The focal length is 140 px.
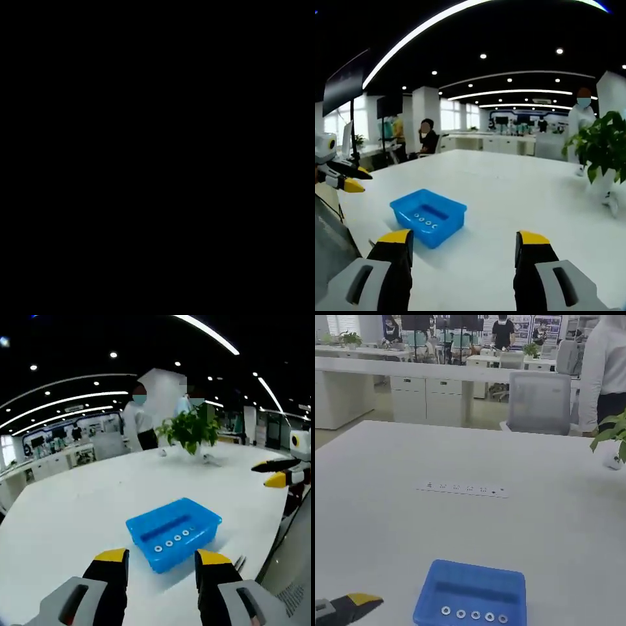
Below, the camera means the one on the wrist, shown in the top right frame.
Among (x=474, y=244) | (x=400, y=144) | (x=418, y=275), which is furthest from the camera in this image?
(x=400, y=144)

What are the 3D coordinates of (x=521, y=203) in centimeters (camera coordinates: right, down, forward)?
(16.3, 14.7, 39.3)

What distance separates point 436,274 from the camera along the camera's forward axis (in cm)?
15.9

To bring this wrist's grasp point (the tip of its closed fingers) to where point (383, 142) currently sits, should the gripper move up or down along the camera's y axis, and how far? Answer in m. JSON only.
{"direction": "up", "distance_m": 0.276}

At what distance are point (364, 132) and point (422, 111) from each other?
79.01 inches

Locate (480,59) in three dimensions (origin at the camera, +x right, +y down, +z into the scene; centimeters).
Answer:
(27.6, -237.3, 275.2)

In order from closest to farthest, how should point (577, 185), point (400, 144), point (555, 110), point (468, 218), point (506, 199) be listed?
point (468, 218)
point (506, 199)
point (577, 185)
point (400, 144)
point (555, 110)

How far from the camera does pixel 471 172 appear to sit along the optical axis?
69.1 centimetres

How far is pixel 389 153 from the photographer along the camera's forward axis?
218.1 cm

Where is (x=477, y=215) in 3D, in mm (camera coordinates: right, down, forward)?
(20, 160, 342)

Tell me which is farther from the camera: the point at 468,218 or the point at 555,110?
the point at 555,110

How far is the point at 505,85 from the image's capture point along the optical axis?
14.336 ft

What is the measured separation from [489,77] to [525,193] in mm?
4356

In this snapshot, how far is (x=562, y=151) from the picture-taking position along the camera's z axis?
546 millimetres

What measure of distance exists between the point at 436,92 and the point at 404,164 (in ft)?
13.561

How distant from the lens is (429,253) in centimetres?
20.8

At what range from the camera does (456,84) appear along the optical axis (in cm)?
416.0

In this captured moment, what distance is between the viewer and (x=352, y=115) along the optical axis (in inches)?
27.99

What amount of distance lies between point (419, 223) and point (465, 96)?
564.0 cm

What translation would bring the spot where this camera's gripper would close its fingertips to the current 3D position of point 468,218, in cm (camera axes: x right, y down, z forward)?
(-0.1, 9.2, 20.9)

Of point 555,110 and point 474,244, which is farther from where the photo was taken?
point 555,110

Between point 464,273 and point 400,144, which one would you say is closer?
point 464,273

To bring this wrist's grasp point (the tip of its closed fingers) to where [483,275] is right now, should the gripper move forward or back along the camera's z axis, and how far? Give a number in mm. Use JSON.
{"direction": "forward", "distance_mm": 42}

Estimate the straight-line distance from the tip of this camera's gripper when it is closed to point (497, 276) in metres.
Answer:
0.140

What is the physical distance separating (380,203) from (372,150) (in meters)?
1.955

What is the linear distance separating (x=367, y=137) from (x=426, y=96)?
2270mm

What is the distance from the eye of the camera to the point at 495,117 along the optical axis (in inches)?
219.48
